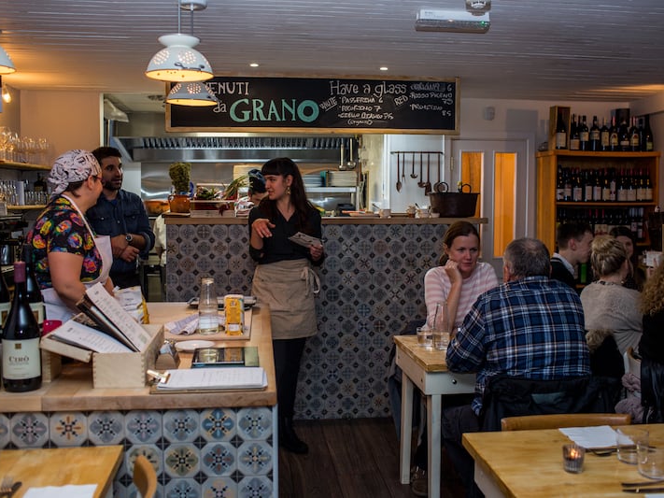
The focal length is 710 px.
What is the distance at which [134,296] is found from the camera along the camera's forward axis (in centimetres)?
282

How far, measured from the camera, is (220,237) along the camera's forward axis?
5.07 m

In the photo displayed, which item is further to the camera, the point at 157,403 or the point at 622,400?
the point at 622,400

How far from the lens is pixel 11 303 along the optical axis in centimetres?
224

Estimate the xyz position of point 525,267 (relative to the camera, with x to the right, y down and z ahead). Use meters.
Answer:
(0.78, 0.08, 2.89)

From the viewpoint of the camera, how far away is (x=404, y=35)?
15.2 ft

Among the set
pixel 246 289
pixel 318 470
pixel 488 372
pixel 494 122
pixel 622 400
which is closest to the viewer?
pixel 488 372

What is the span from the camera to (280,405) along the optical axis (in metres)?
4.41

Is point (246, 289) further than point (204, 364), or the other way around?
point (246, 289)

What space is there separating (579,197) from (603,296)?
354cm

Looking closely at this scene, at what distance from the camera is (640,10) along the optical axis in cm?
405

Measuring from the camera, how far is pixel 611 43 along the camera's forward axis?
4796mm

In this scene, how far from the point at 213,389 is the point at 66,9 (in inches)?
112

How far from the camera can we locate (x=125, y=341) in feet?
7.44

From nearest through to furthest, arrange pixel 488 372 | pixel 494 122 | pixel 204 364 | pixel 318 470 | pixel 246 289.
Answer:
pixel 204 364 → pixel 488 372 → pixel 318 470 → pixel 246 289 → pixel 494 122

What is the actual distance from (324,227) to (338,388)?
118 cm

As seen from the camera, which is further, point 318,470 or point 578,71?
point 578,71

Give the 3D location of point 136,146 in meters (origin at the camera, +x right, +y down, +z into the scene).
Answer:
(-2.67, -1.40, 9.76)

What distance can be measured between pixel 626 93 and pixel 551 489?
5941 mm

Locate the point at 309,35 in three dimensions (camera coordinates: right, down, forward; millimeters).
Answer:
(-147, -1396, 4677)

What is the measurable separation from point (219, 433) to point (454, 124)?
4.50 meters

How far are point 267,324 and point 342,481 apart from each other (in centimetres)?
117

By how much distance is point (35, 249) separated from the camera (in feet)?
8.78
